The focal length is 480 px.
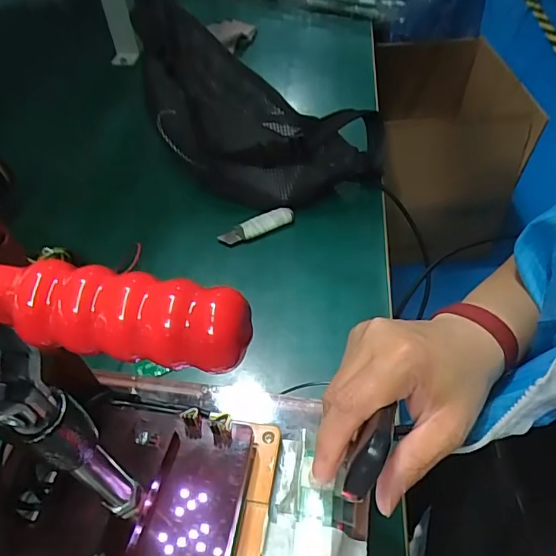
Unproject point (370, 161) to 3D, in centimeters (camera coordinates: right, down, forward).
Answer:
(10.7, -13.6, 55.0)

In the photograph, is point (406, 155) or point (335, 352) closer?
point (335, 352)

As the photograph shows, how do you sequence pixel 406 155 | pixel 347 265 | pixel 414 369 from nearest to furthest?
pixel 414 369 < pixel 347 265 < pixel 406 155

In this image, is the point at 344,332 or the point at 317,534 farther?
the point at 344,332

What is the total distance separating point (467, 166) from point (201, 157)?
0.786m

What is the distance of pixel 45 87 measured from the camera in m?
0.852

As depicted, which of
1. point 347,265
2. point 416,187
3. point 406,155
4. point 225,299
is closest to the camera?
point 225,299

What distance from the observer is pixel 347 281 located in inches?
20.07

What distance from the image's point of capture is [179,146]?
55.1cm

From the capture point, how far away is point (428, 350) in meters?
0.252

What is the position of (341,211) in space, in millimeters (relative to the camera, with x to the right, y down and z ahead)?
(75, -78, 558)

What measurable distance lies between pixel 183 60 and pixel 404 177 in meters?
0.661

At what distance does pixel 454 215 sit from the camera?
1.254 m

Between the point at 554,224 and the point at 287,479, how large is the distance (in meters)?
0.243

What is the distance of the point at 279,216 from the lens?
540 millimetres

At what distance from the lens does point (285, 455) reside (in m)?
0.300

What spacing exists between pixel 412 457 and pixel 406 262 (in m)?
1.221

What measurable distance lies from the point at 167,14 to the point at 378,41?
718 millimetres

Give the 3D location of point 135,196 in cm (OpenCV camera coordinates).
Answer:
(-18.7, -10.7, 63.0)

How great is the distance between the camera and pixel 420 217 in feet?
3.999

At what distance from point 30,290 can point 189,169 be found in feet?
1.578

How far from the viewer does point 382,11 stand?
82.6cm

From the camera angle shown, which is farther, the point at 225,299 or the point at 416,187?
the point at 416,187
